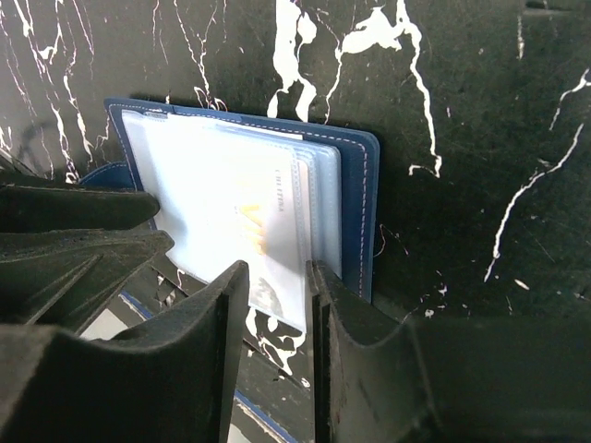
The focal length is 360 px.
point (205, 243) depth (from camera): 20 cm
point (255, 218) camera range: 16 cm
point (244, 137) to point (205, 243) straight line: 8 cm
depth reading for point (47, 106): 26 cm
